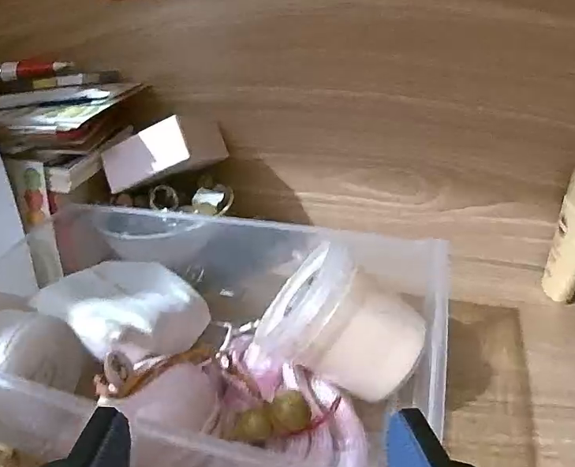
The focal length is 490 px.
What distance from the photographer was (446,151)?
0.358 metres

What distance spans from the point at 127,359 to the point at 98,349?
0.73 inches

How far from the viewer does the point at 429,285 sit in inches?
10.09

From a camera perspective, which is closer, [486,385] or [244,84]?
[486,385]

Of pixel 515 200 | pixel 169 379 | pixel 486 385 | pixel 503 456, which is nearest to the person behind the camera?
pixel 169 379

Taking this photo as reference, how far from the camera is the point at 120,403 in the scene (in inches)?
7.57

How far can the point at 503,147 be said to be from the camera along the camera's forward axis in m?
0.345

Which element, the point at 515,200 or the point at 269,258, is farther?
the point at 515,200

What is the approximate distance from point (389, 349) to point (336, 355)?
0.084 ft

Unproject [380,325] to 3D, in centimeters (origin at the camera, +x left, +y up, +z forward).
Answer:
(-4.3, -4.2, 22.0)

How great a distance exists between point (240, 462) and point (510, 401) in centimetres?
18.6

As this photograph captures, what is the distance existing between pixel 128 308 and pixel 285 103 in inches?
8.24

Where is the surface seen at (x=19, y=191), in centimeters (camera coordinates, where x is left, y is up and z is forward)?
(19.7, 3.7, 32.4)

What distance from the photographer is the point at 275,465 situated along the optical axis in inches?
5.71

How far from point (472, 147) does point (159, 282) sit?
0.813 feet

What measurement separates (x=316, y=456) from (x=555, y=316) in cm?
23.5

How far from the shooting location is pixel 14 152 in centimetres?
30.3

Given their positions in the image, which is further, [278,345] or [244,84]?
[244,84]

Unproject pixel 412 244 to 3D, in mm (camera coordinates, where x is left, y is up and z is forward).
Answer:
(-70, -5, 268)

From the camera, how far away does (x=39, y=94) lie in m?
0.334

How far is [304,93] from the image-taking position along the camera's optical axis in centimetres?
36.3

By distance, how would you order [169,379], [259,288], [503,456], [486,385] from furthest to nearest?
[259,288]
[486,385]
[503,456]
[169,379]

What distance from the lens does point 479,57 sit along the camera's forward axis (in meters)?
0.320
